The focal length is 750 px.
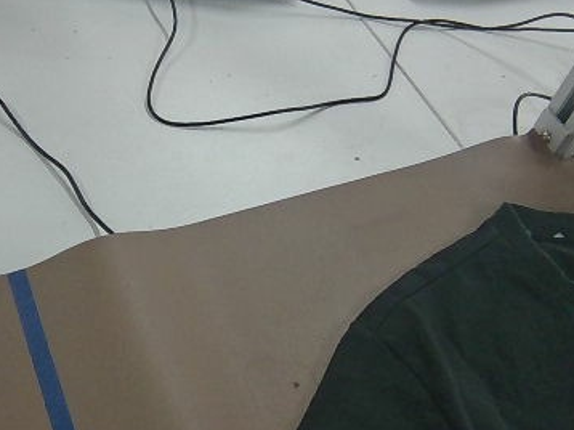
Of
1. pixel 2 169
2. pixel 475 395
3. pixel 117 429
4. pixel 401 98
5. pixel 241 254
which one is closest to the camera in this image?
pixel 117 429

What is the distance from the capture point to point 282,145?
651mm

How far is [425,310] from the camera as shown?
1.420 ft

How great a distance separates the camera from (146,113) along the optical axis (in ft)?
2.11

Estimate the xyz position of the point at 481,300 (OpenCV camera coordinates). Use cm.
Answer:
(11.4, 5.0, 44.9)

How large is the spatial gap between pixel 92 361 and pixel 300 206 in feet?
0.54

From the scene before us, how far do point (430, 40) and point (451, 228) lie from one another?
0.35 m

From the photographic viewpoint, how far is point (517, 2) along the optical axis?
2.768ft

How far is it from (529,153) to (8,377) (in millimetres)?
374

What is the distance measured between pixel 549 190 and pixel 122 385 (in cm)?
31.5

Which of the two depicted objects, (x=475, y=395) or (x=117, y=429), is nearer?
(x=117, y=429)

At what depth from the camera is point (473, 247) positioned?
47.1cm

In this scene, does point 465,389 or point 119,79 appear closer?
point 465,389

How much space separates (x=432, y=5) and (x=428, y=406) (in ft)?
1.75

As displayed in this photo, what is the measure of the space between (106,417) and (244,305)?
0.10 m

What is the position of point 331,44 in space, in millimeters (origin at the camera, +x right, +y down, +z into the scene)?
(43, -169, 747)

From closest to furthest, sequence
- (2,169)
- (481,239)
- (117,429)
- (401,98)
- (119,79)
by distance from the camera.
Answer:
(117,429) < (481,239) < (2,169) < (119,79) < (401,98)

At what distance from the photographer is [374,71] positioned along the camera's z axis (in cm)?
73.2

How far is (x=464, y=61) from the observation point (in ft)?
2.50

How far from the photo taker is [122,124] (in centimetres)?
63.0

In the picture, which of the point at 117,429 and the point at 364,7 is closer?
the point at 117,429

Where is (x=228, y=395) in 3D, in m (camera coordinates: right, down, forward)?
(-0.030, 0.094, 0.387)

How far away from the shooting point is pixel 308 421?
0.39 metres
